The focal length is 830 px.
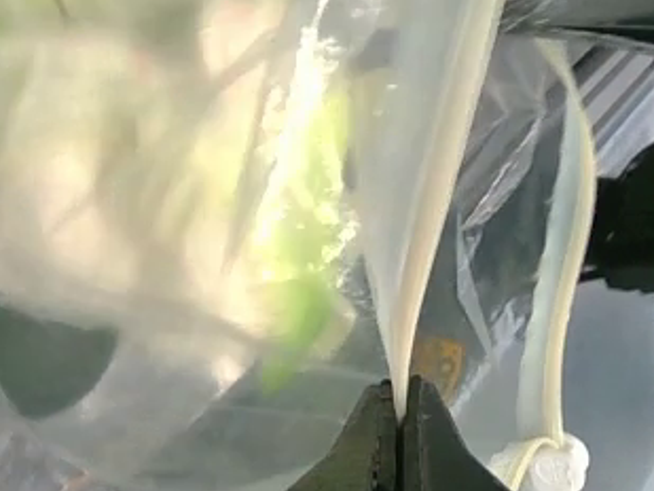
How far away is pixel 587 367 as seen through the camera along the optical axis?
0.718 m

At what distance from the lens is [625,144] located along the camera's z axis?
0.716 meters

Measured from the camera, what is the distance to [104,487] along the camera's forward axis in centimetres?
33.4

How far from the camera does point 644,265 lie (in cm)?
47.5

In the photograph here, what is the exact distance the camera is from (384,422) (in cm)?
11.7

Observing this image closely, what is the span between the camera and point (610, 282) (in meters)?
0.508

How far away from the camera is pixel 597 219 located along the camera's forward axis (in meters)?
0.509
